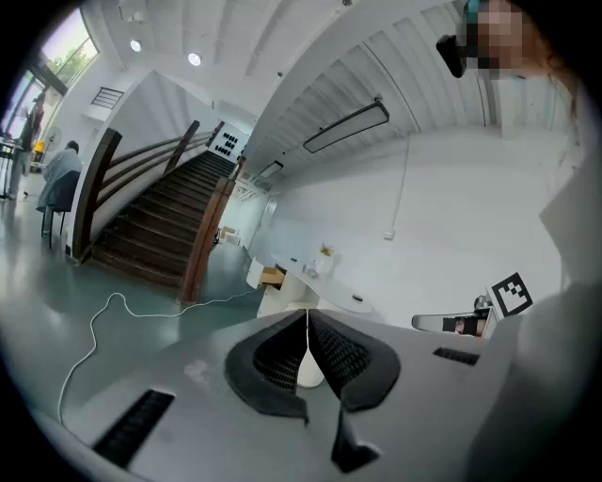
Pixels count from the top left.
- From where the camera sits, does point column 289, row 232 lie nearer than the drawer at column 274, row 276? Return a boolean.
- False
- From where the camera sits, does point column 377, row 234 lie nearer than point column 177, row 197? Return a boolean.
- True
- From where the camera sits, does point column 313, row 161 lie nearer than point column 296, row 289? Return a boolean.
- False
- From where the camera sits, does point column 309, row 150 lie nearer than point column 351, row 284? Return a boolean.
- False
- Next, the distance between the drawer at column 274, row 276 and point column 309, row 150. Answer in a sentence.
- From the drawer at column 274, row 276 to point column 309, row 150 it is 170 centimetres.
- What's the spatial distance between point column 177, row 197 and point column 351, row 284? Answer in a sentence.
- The 3D distance between point column 177, row 197 and point column 351, row 284 comes to 301 centimetres.
